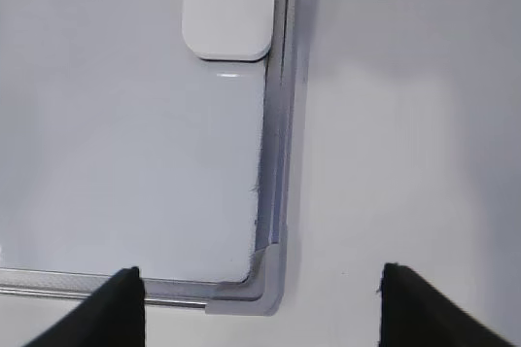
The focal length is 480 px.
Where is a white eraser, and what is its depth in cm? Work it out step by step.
Location: (227, 16)
Edges: (182, 21), (272, 21)
Size in the image = 272 - 182 = 90 px
True size ≈ 6.3 cm
Depth = focal length × true size / size in the image = 480 × 6.3 / 90 = 33.6 cm
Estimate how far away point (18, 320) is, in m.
0.327
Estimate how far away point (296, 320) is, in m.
0.320
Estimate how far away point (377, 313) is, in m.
0.318
